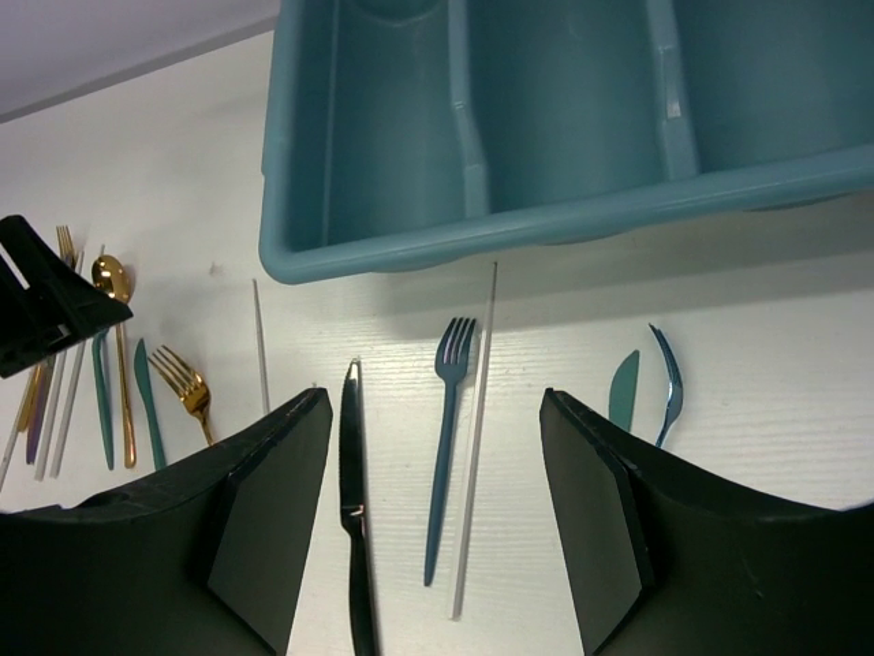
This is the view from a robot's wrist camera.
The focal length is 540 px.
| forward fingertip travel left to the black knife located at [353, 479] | 8.3cm. |
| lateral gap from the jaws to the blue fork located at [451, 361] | Right by 1.2cm. |
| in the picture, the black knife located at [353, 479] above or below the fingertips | Below. |
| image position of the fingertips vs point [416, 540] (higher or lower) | Higher. |
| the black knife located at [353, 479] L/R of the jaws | Left. |
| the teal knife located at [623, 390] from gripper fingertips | 21.2cm. |
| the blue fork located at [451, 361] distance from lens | 36.5cm. |
